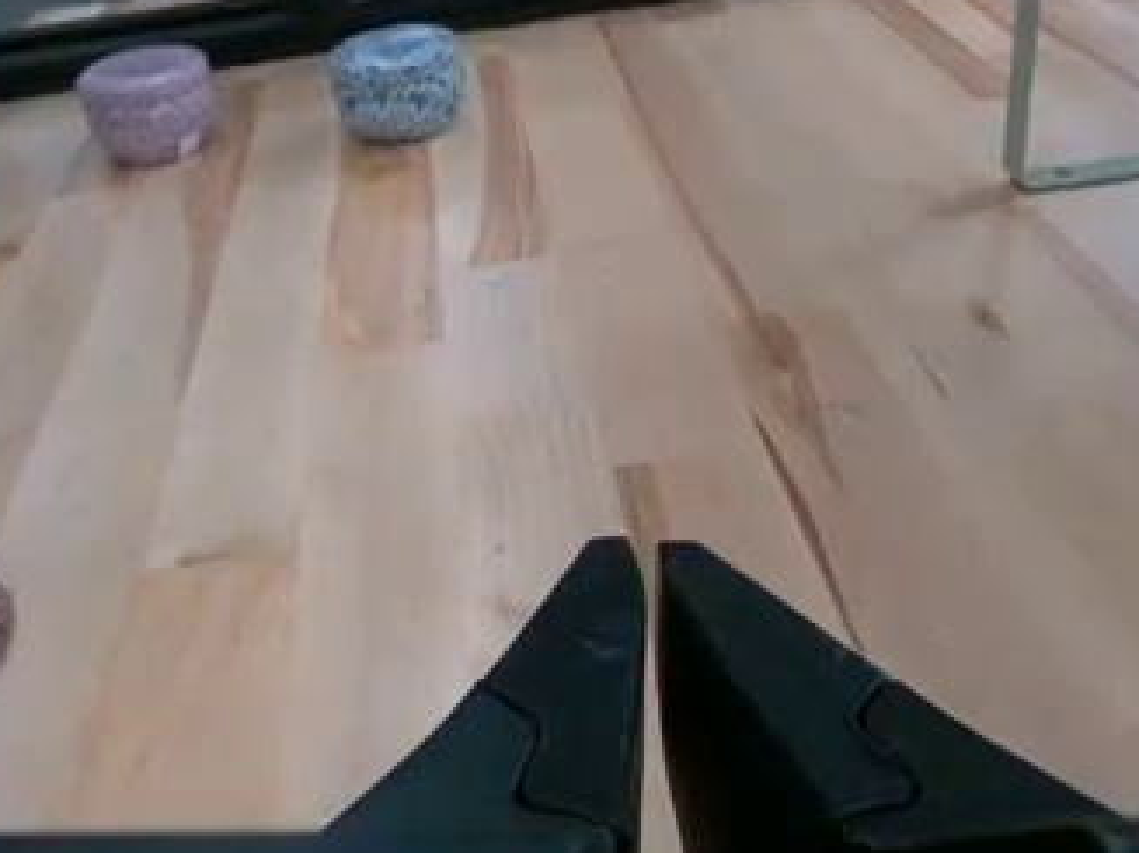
Prompt: Does dragging the small round patterned dish seen at [398, 64] rightward take it away from the middle of the image?
Response: no

Prompt: If you ran np.flipud on the photo, which side would the small round patterned dish seen at [398, 64] appear on, right or left?
Response: left

